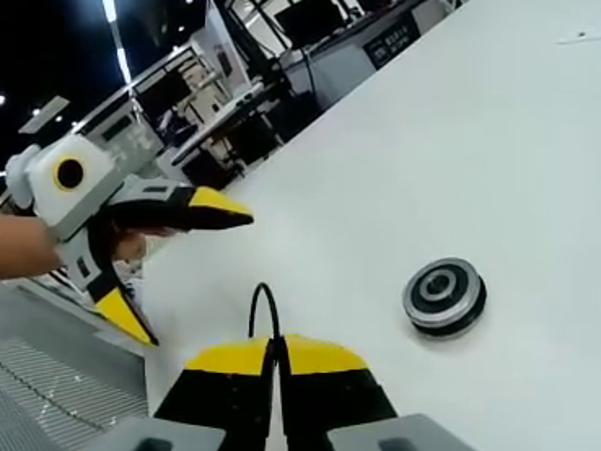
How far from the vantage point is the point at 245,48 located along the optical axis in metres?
0.799

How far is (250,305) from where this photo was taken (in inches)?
11.39

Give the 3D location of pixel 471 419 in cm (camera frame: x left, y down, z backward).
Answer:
(-7.3, 8.4, -11.7)

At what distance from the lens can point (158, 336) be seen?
330 millimetres

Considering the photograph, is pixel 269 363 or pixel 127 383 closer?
pixel 269 363

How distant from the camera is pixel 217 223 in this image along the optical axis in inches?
9.29

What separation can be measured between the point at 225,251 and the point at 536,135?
1.157 feet

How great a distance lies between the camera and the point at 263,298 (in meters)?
0.286

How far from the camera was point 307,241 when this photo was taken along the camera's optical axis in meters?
0.322

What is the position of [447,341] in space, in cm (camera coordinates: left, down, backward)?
(-7.4, 6.0, -15.8)

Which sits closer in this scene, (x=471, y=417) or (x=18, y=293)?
(x=471, y=417)

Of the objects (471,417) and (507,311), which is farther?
(507,311)

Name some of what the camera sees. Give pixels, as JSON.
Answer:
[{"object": "ring", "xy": [263, 303]}]

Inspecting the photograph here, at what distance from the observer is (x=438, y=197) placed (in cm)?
25.3

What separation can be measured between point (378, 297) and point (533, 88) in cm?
25.9

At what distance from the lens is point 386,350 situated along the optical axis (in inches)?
6.96

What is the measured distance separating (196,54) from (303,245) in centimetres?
479.7

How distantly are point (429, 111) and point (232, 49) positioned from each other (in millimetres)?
529
